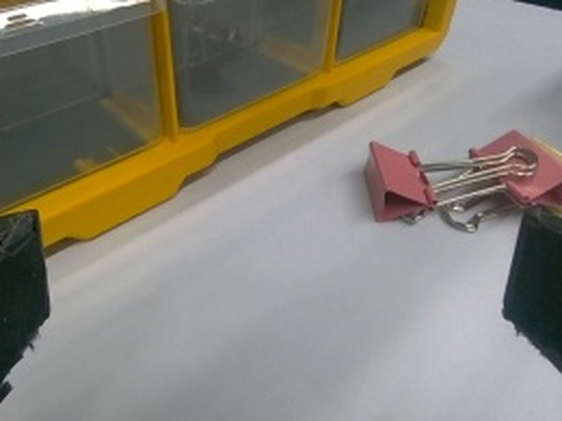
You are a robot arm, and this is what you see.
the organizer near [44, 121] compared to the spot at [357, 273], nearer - the organizer near [44, 121]
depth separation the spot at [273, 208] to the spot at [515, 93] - 4.3 inches
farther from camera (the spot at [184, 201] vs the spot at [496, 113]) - the spot at [496, 113]
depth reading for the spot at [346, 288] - 8.0 inches
